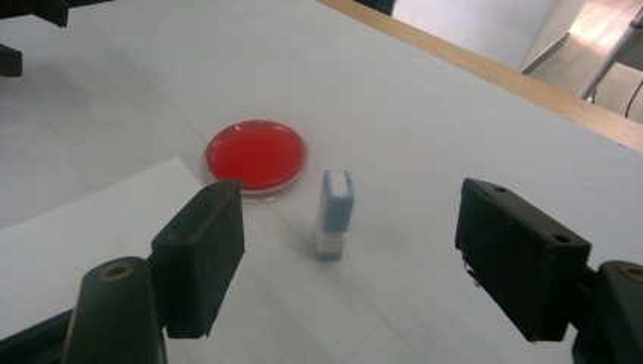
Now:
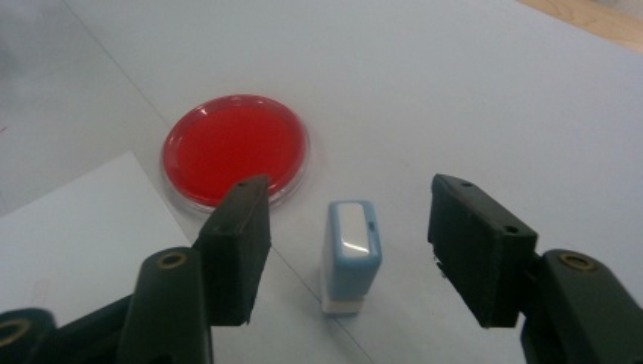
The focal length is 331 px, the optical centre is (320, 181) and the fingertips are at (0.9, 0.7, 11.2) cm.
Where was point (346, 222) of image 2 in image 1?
[334, 182]
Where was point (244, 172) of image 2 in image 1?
[261, 170]
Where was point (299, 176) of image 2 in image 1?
[300, 174]
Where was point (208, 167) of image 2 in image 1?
[237, 166]
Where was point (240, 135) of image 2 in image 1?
[258, 147]
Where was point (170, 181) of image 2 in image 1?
[212, 175]
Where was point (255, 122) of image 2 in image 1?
[268, 138]
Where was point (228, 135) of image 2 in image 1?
[250, 146]
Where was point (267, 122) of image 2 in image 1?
[276, 139]
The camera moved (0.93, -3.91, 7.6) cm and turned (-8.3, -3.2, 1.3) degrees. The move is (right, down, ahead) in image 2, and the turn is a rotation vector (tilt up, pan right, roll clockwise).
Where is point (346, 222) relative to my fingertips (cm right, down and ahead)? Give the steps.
In image 1: (334, 182)
Lens distortion: small
Without the rotation = (334, 182) rotated by (8.3, 3.2, -1.3) degrees = (352, 133)
Parallax in y = 133 - 222 = -89 px
Pixels from centre = 133 - 181 = -48 px
Depth = (focal length · move down - pixels from centre · move ahead) / parallax = (331 · (-3.91) - (-48) · 7.6) / (-89) = (-1294.21 - (-364.8)) / (-89) = -929.41 / (-89) = 10.4 cm
Right of the camera = (x - centre x) · depth / focal length = (346 - 320) · 10.4 / 331 = 0.8 cm
Down from the camera = (y - centre y) · depth / focal length = (222 - 181) · 10.4 / 331 = 1.3 cm
From the fingertips = (right, down, depth) - fingertips = (0.8, 1.3, 10.4) - (0.9, 0.7, 11.2) = (-0.1, 0.6, -0.8) cm
Between the fingers? yes
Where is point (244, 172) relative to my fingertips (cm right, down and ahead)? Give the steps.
In image 1: (261, 170)
Lens distortion: small
Without the rotation = (261, 170) rotated by (8.3, 3.2, -1.3) degrees = (278, 123)
Parallax in y = 123 - 172 = -49 px
Pixels from centre = 123 - 181 = -58 px
Depth = (focal length · move down - pixels from centre · move ahead) / parallax = (331 · (-3.91) - (-58) · 7.6) / (-49) = (-1294.21 - (-440.8)) / (-49) = -853.41 / (-49) = 17.4 cm
Right of the camera = (x - centre x) · depth / focal length = (244 - 320) · 17.4 / 331 = -4.0 cm
Down from the camera = (y - centre y) · depth / focal length = (172 - 181) · 17.4 / 331 = -0.5 cm
From the fingertips = (right, down, depth) - fingertips = (-4.0, -0.5, 17.4) - (0.9, 0.7, 11.2) = (-4.9, -1.2, 6.2) cm
Between the fingers? no
